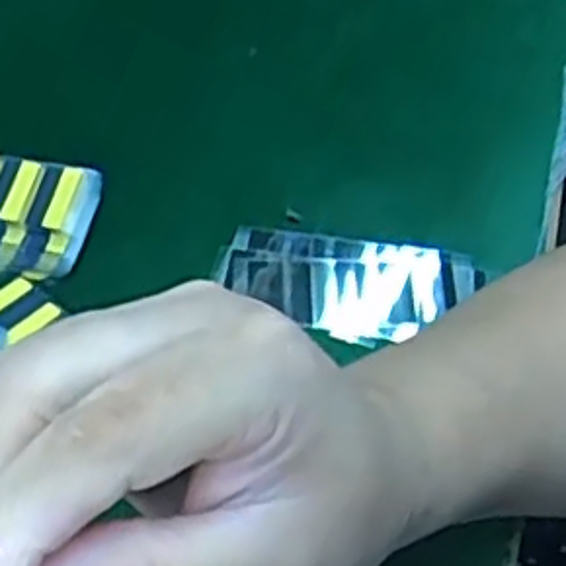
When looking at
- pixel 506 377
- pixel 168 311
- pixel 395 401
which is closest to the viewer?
pixel 168 311

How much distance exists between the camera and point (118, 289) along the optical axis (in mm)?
420

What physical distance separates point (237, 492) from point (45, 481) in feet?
0.14

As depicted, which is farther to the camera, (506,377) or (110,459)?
(506,377)

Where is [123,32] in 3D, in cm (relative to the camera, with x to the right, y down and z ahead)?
(-7.4, -11.7, 52.0)

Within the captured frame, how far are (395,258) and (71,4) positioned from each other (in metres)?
0.21

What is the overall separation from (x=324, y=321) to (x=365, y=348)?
19 millimetres

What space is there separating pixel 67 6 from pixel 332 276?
0.649ft

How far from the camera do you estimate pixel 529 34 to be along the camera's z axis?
548mm

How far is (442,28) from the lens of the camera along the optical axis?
1.791 ft

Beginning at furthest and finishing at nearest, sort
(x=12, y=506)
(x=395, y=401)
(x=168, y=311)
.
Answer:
(x=395, y=401) → (x=168, y=311) → (x=12, y=506)

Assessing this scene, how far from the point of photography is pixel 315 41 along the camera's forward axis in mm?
526

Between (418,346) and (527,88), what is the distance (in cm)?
25.3

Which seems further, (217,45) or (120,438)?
(217,45)

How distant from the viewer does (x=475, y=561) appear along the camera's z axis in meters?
0.36

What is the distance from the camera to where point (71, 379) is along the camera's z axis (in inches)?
7.96

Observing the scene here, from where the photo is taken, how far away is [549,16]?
21.69 inches

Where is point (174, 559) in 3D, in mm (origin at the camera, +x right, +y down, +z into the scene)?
(-20, 52, 203)

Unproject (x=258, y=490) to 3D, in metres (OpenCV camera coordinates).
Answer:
(-0.005, 0.041, 0.215)

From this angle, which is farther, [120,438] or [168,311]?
[168,311]

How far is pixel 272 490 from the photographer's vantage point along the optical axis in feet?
0.71

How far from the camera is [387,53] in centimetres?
53.4
